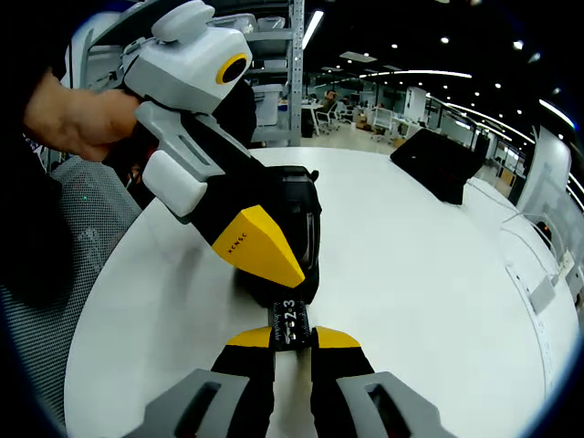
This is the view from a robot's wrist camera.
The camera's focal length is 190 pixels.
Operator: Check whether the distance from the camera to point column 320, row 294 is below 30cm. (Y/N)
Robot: Y
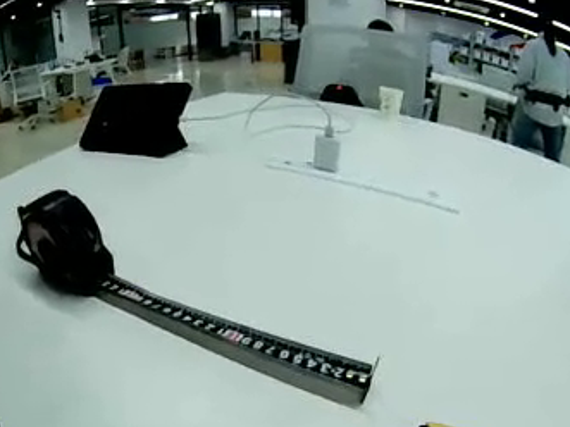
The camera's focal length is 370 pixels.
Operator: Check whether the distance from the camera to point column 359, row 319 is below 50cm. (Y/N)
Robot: Y
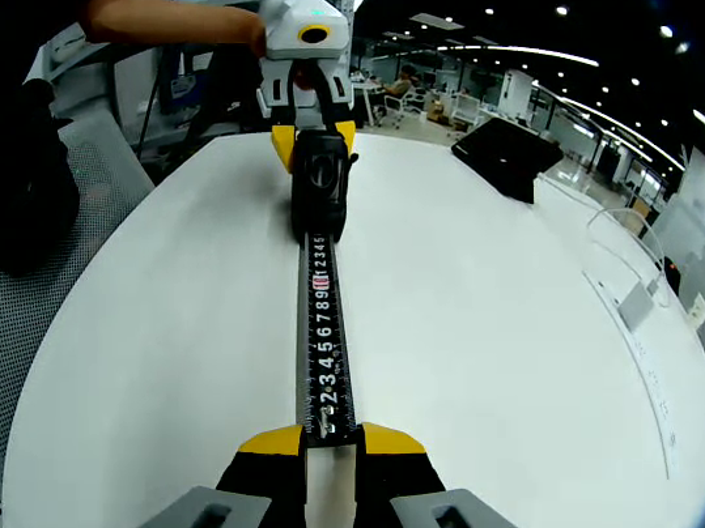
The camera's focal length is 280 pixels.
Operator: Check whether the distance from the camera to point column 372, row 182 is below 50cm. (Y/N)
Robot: Y
